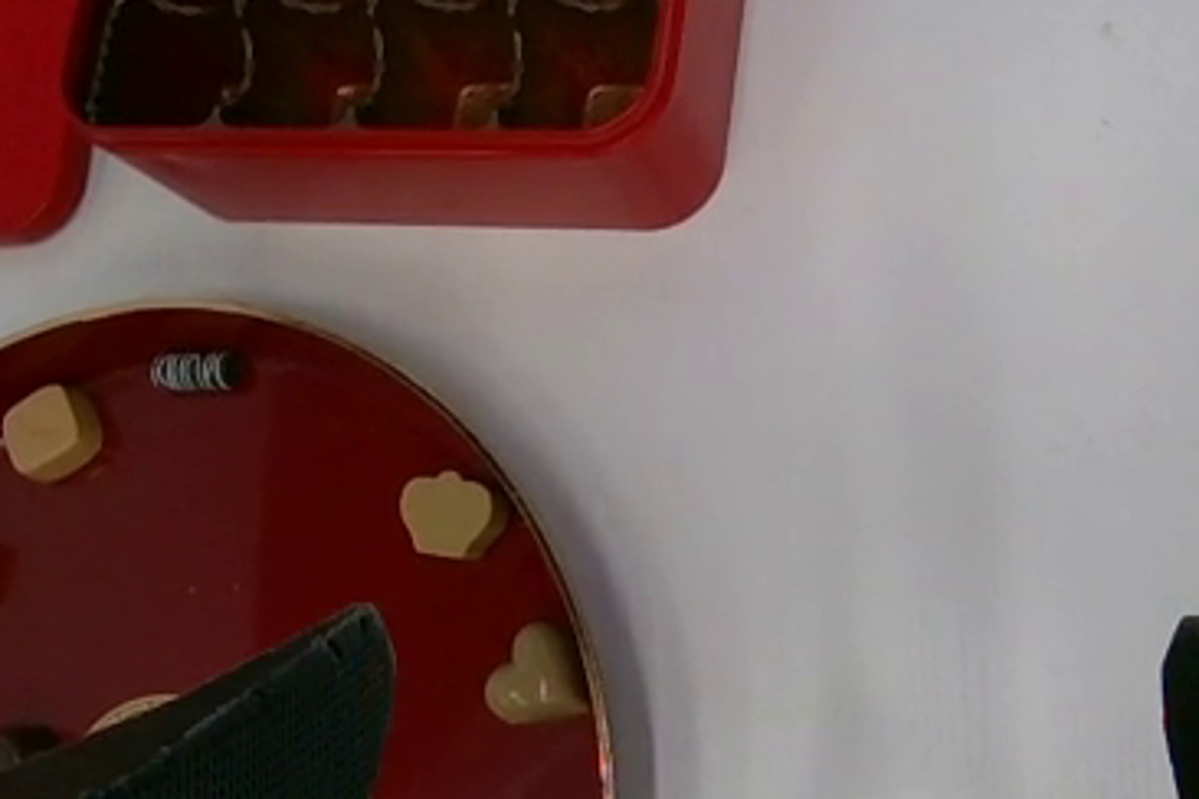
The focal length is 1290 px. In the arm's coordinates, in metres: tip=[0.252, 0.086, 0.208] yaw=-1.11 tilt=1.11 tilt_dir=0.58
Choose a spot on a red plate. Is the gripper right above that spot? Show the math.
Red plate: pixel (234, 515)
Where the gripper would land: (957, 720)
Offset right in the picture ~ -0.217 m
Offset up in the picture ~ 0.062 m
Picture right, in the arm's axes = (cos(yaw), sin(yaw)) = (cos(-1.11), sin(-1.11)) = (0.445, -0.896)
Picture up, in the arm's axes = (-sin(yaw), cos(yaw)) = (0.896, 0.445)
Move = offset right * picture right + offset up * picture up = -0.217 * (0.445, -0.896) + 0.062 * (0.896, 0.445) = (-0.041, 0.222) m
New position = tip + move = (0.252, 0.086) + (-0.041, 0.222) = (0.211, 0.308) m
Length of the move = sqrt((-0.041)**2 + 0.222**2) = 0.226 m
Lined up (within 0.02 m)? 0.226 >= 0.02, so no
